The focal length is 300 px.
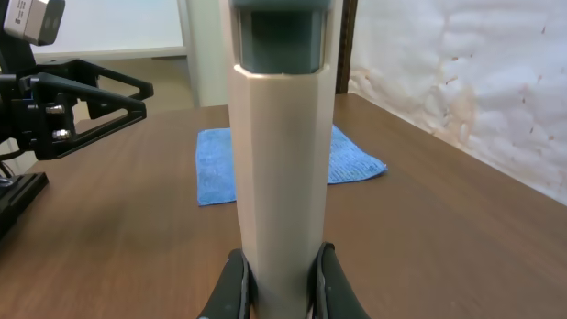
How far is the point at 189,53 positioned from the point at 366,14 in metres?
0.83

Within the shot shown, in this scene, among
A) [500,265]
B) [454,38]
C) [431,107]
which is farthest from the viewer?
[431,107]

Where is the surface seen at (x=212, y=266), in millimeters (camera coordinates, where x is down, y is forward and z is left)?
(117, 328, 78)

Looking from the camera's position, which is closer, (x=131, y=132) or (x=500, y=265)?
(x=500, y=265)

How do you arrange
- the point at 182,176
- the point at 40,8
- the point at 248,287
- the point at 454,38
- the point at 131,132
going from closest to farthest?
the point at 248,287 → the point at 40,8 → the point at 182,176 → the point at 454,38 → the point at 131,132

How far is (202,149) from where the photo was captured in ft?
1.93

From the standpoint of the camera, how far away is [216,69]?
58.14 inches

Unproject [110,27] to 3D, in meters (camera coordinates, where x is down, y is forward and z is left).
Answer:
(-0.540, 1.209, 0.705)

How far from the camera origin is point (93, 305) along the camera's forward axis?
0.937 ft

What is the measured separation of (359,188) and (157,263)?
298 millimetres

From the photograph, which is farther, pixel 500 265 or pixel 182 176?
pixel 182 176

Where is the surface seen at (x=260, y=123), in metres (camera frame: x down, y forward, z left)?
(-0.008, 0.063, 0.005)

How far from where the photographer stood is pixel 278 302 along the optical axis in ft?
0.28

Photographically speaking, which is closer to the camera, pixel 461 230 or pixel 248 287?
pixel 248 287

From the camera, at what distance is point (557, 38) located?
40.8 centimetres

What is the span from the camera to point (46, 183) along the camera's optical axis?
1.615ft

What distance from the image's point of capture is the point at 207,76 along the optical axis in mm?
1462

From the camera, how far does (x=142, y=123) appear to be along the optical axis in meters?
0.75

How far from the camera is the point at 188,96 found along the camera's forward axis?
1.45 m

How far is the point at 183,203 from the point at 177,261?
11.4cm

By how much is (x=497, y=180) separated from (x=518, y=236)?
0.457 ft

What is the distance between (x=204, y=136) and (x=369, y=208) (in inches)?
15.41

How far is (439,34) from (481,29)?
0.09m
